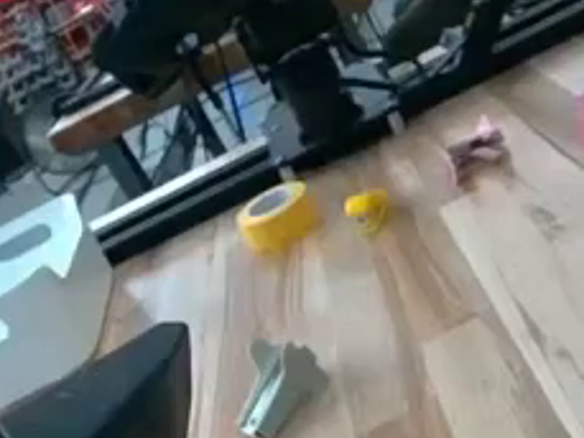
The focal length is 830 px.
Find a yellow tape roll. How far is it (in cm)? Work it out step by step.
Location: (279, 215)
Edges: (243, 238), (309, 199)
Span in the image = √((309 − 243)² + (238 − 199)²) = 77 px
True span ≈ 6.0 cm
Depth = focal length × true span ÷ span in the image = 830 × 6.0 ÷ 77 = 64.7 cm
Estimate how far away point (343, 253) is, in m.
0.575
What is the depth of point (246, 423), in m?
0.428
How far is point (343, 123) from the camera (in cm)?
74.8
